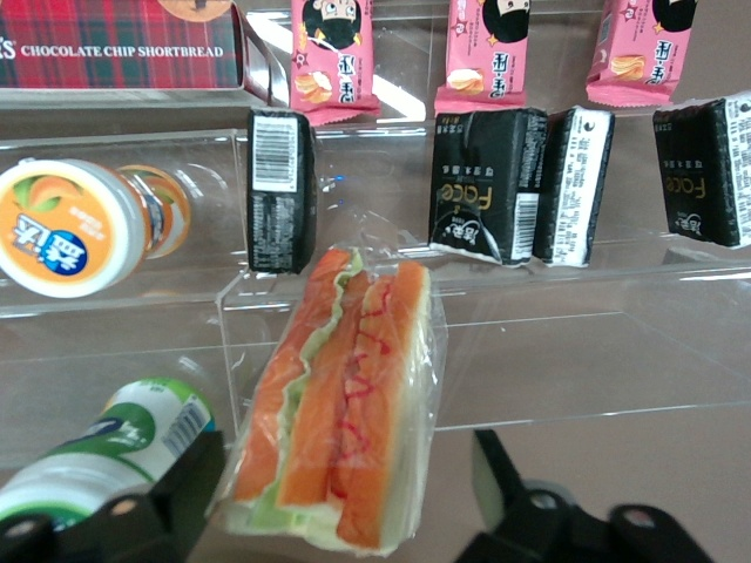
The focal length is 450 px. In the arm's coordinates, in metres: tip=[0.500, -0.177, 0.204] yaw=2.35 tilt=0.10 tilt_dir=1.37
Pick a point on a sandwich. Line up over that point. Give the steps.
Sandwich: pixel (340, 398)
Spot straight below the gripper: (352, 437)
Gap right in the image ≈ -0.002 m
Gap up in the image ≈ 0.022 m
Image right, in the arm's axes = (cos(yaw), sin(yaw)) = (cos(2.35), sin(2.35)) = (-0.703, 0.711)
Image up, in the arm's axes = (-sin(yaw), cos(yaw)) = (-0.711, -0.703)
Move = gap right · image right + gap up · image up = -0.002 · (-0.703, 0.711) + 0.022 · (-0.711, -0.703) = (-0.014, -0.017) m
New position = tip + move = (0.500, -0.177) + (-0.014, -0.017) = (0.486, -0.194) m
Distance to move = √((-0.014)² + (-0.017)²) = 0.022 m
Already lined up (within 0.02 m)? 0.022 ≥ 0.02, so no
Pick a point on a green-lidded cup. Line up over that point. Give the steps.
Green-lidded cup: pixel (117, 452)
Spot straight below the gripper: (352, 437)
Gap right in the image ≈ -0.081 m
Gap up in the image ≈ -0.003 m
Image right, in the arm's axes = (cos(yaw), sin(yaw)) = (cos(2.35), sin(2.35)) = (-0.703, 0.711)
Image up, in the arm's axes = (-sin(yaw), cos(yaw)) = (-0.711, -0.703)
Move = gap right · image right + gap up · image up = -0.081 · (-0.703, 0.711) + (-0.003) · (-0.711, -0.703) = (0.059, -0.055) m
New position = tip + move = (0.500, -0.177) + (0.059, -0.055) = (0.559, -0.232) m
Distance to move = √(0.059² + (-0.055)²) = 0.081 m
Already lined up (within 0.02 m)? 0.081 ≥ 0.02, so no
